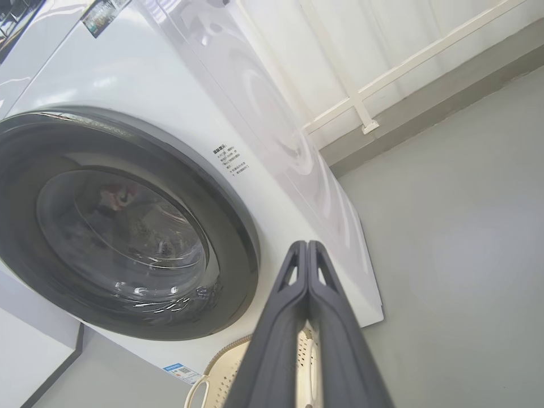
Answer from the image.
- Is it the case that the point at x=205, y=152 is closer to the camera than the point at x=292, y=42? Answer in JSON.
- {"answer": true}
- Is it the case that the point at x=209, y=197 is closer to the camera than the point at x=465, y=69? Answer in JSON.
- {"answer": true}
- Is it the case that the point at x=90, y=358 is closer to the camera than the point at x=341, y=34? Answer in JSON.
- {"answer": false}
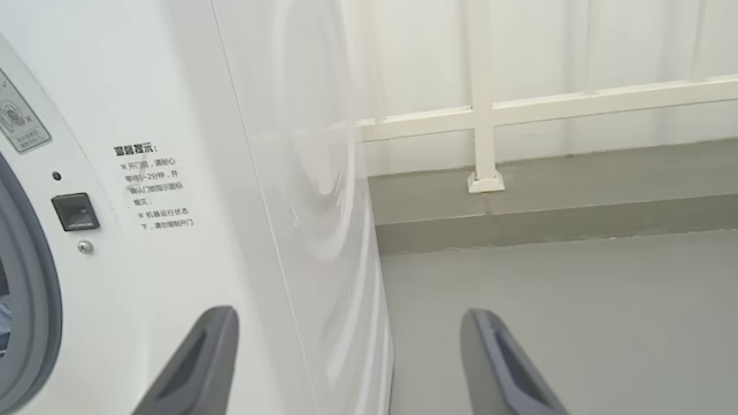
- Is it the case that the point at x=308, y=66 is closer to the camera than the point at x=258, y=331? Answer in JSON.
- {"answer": false}
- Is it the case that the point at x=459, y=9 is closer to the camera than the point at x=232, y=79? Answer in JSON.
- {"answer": false}
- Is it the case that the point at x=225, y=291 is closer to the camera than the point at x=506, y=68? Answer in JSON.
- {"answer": true}
